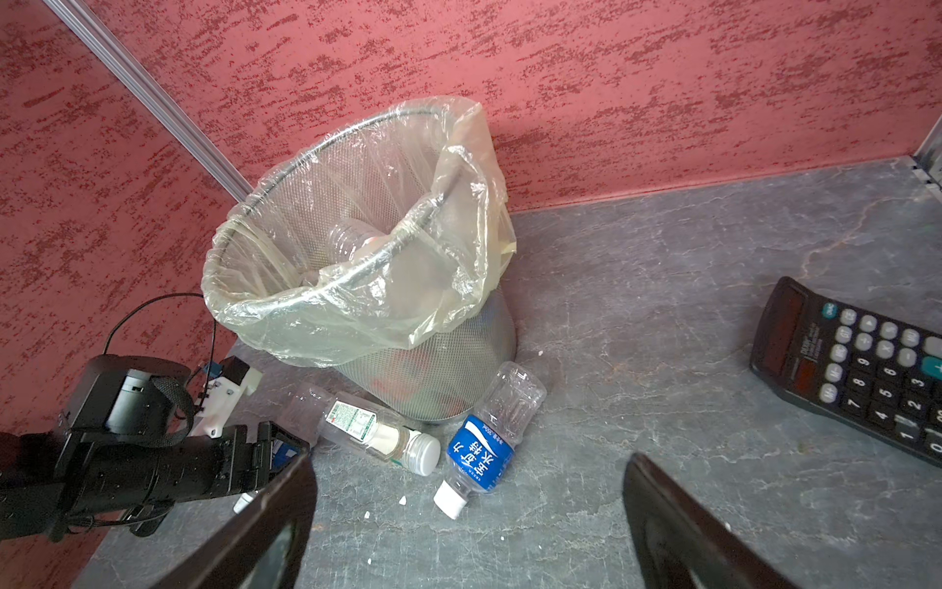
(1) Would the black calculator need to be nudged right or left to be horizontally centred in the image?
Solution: Left.
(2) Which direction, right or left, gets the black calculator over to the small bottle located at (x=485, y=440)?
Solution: Left.
